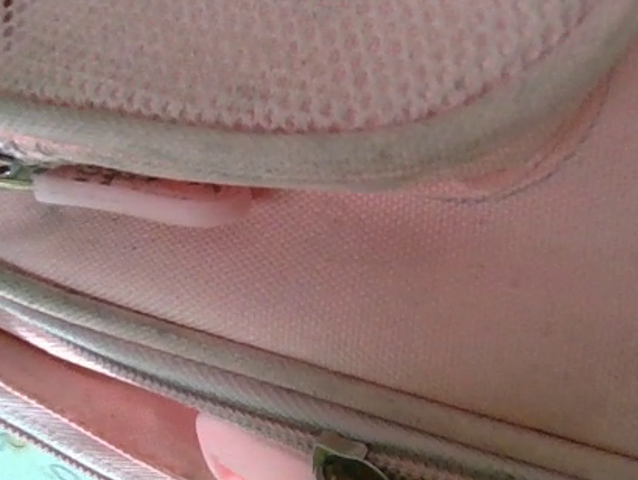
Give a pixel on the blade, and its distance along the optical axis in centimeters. I can't spot any blade.
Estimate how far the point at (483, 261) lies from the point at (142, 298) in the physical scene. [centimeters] 5.2 cm
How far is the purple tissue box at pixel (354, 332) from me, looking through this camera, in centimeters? I can't spot any purple tissue box.
